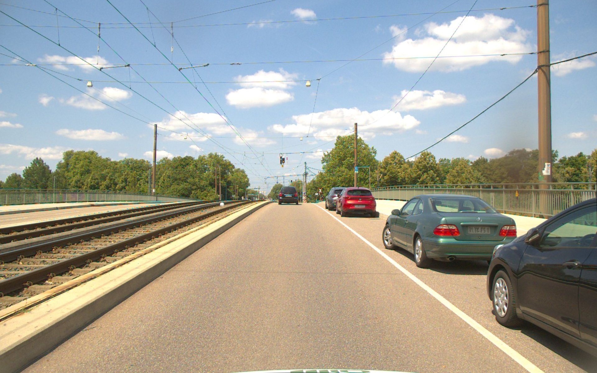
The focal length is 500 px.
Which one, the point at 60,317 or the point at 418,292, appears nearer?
the point at 60,317

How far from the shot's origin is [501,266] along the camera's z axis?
593 centimetres

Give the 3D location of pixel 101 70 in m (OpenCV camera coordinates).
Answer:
(-7.66, -4.09, 19.07)

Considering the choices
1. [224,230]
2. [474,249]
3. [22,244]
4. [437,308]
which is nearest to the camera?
[437,308]

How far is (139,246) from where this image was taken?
36.6 feet

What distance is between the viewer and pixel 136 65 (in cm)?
1898

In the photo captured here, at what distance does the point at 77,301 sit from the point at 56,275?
2.17m

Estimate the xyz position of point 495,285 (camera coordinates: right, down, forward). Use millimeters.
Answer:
(2315, 1170, 6047)

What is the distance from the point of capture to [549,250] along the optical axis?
16.2 feet

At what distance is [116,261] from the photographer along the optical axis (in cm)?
886

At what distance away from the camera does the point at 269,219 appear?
73.2ft

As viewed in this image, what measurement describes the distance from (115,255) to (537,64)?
1659 cm

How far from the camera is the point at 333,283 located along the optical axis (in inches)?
315

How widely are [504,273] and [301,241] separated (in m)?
8.38

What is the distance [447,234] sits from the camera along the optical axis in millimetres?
8917

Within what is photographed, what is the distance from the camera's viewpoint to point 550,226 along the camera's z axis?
508cm

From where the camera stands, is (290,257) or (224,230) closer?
(290,257)

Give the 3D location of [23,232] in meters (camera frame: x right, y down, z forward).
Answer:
(-8.24, 1.38, 14.80)

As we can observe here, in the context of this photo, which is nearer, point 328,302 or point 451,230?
point 328,302

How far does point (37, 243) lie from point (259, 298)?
267 inches

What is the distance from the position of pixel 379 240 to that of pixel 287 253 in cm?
410

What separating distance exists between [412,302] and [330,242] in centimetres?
685

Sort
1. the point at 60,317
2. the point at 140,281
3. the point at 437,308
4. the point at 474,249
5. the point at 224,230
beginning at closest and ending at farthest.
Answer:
the point at 60,317 < the point at 437,308 < the point at 140,281 < the point at 474,249 < the point at 224,230
